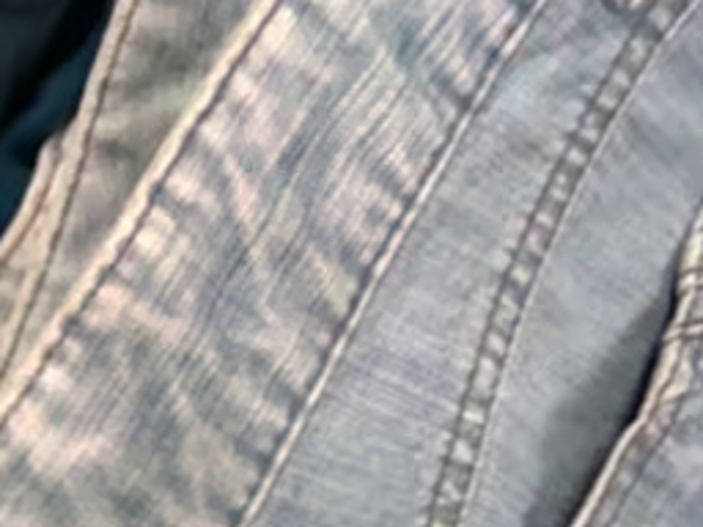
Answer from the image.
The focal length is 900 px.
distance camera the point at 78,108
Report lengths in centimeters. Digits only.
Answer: 15
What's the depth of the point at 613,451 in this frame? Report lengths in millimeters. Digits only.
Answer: 208
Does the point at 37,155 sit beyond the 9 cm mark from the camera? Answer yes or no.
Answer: yes
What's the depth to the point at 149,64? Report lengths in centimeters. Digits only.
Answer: 15
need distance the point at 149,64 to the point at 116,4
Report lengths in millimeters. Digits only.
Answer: 11
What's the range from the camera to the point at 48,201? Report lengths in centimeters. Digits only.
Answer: 14
